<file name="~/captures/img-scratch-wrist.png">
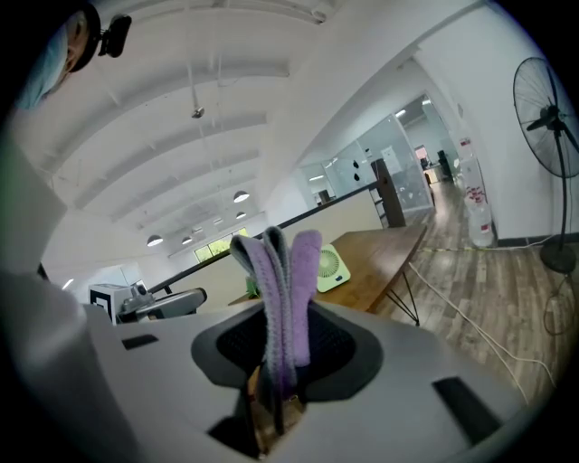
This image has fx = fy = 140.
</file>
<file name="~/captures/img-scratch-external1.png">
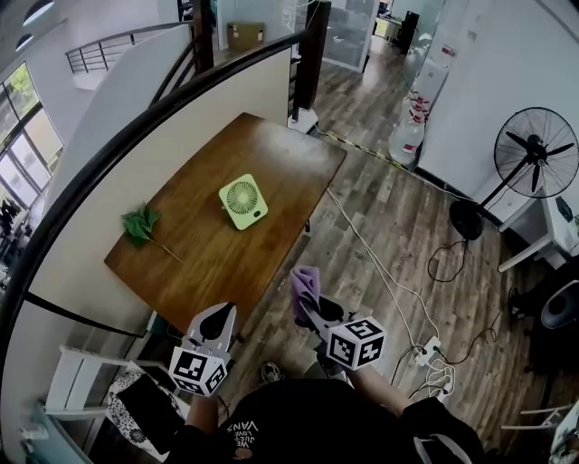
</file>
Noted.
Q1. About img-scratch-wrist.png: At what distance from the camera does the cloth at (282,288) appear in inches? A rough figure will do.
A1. 3

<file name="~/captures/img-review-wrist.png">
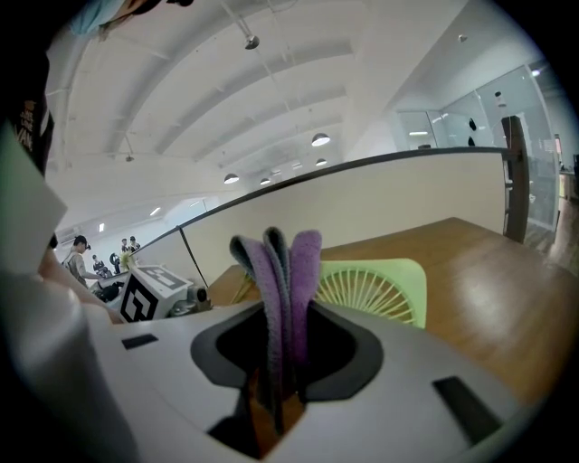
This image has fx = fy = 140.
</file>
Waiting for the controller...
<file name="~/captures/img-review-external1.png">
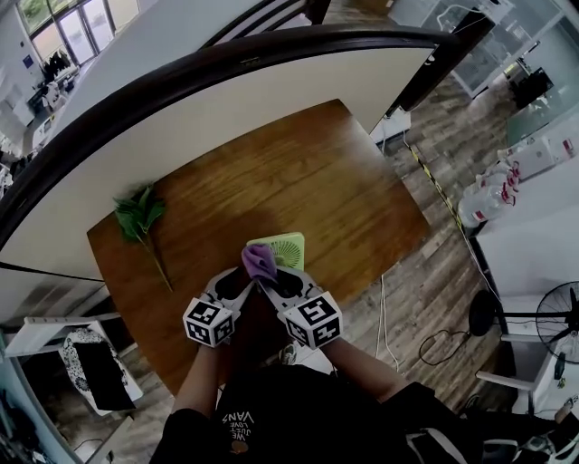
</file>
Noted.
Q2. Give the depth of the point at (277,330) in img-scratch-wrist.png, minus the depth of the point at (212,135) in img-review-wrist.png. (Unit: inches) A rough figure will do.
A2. -121

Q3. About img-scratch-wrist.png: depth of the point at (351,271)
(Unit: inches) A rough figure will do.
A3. 21

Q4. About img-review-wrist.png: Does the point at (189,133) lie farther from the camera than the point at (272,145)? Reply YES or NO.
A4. NO

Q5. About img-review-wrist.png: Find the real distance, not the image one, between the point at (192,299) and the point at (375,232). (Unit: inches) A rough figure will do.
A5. 21

